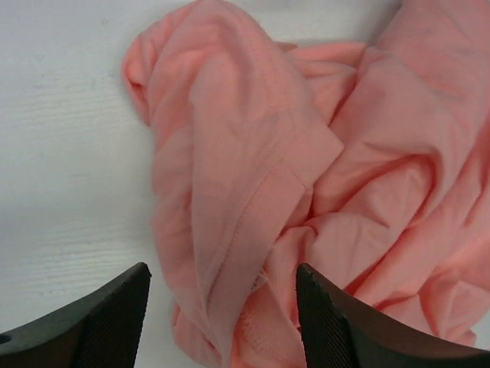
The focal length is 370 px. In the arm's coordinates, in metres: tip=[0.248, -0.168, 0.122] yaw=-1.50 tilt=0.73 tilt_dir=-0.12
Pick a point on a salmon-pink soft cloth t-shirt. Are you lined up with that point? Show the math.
Salmon-pink soft cloth t-shirt: pixel (360, 161)
Going straight down, the gripper lands at: (212, 275)
Gap right in the picture: about 0.078 m
Gap up in the picture: about 0.054 m
Picture right, in the arm's axes = (cos(yaw), sin(yaw)) = (cos(-1.50), sin(-1.50)) = (0.071, -0.997)
Picture up, in the arm's axes = (-sin(yaw), cos(yaw)) = (0.997, 0.071)
Move = gap right * picture right + gap up * picture up = 0.078 * (0.071, -0.997) + 0.054 * (0.997, 0.071) = (0.059, -0.074) m
New position = tip + move = (0.248, -0.168) + (0.059, -0.074) = (0.307, -0.242) m
Length of the move = sqrt(0.059^2 + (-0.074)^2) = 0.095 m
Lined up (within 0.02 m)? 0.095 >= 0.02, so no
